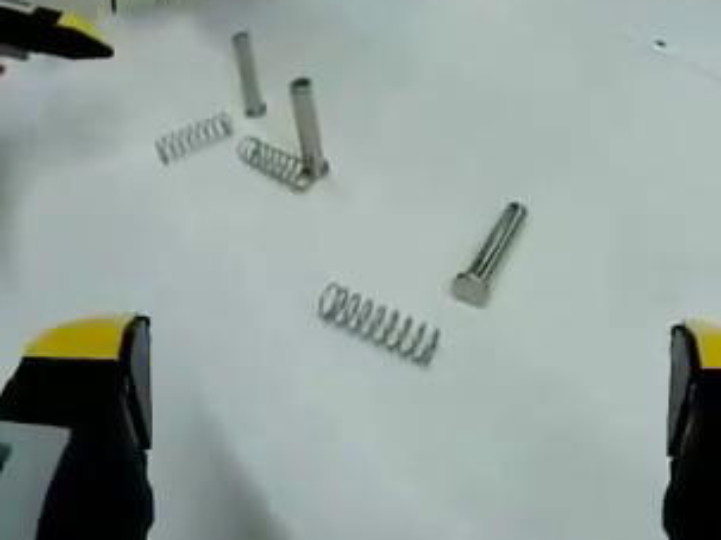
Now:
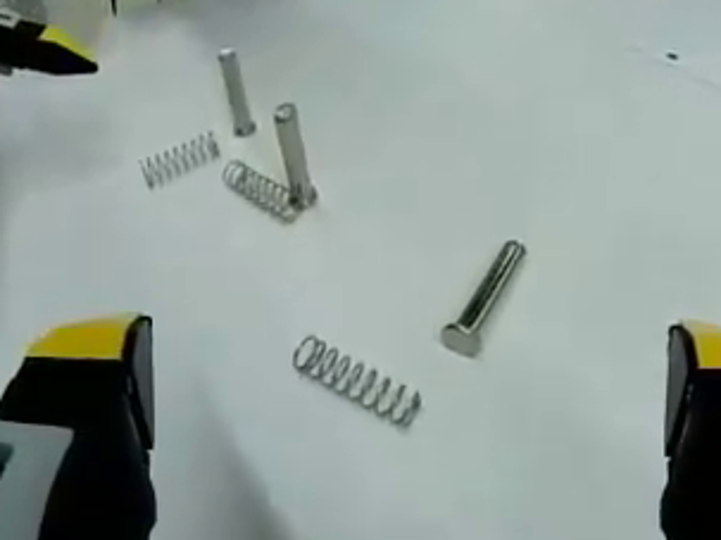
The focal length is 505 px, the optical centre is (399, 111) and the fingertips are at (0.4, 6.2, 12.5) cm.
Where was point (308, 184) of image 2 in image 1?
[320, 156]
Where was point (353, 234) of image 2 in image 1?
[364, 199]
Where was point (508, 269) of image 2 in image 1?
[511, 228]
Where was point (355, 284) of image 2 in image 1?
[369, 242]
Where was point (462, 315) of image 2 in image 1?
[471, 267]
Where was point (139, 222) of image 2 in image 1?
[154, 197]
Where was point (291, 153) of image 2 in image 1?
[305, 125]
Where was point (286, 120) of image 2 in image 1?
[301, 93]
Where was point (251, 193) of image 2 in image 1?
[265, 166]
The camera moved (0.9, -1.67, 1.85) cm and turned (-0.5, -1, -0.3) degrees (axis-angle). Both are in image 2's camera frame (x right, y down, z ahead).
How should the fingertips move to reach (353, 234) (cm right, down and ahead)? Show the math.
Match in image 1: (364, 199)
Lens distortion: small
Corrected for the turn = (364, 199) rotated by (0.5, 1, 0.3) degrees = (372, 194)
Shift in y = 194 − 234 = -40 px
Pixels from centre = 194 − 111 = 83 px
Depth = (focal length × move down − pixels from centre × move ahead) ÷ shift = (505 × (-1.67) − 83 × 1.85) ÷ (-40) = (-843.35 − 153.55) ÷ (-40) = -996.9 ÷ (-40) = 24.9 cm
Right of the camera = (x − centre x) × depth ÷ focal length = (353 − 399) × 24.9 ÷ 505 = -2.3 cm
Down from the camera = (y − centre y) × depth ÷ focal length = (234 − 111) × 24.9 ÷ 505 = 6.1 cm
Offset = (right, down, depth) − fingertips = (-2.3, 6.1, 24.9) − (0.4, 6.2, 12.5) = (-2.7, -0.1, 12.4) cm
Between the fingers? no
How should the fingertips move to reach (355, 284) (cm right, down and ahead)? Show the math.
Match in image 1: (369, 242)
Lens distortion: too large to triangulate
Depth by eye ≈ 22.2 cm
Right of the camera ≈ -2.0 cm
Down from the camera ≈ 7.9 cm
Offset = (right, down, depth) − fingertips = (-2.0, 7.9, 22.2) − (0.4, 6.2, 12.5) = (-2.4, 1.7, 9.7) cm
Between the fingers? no
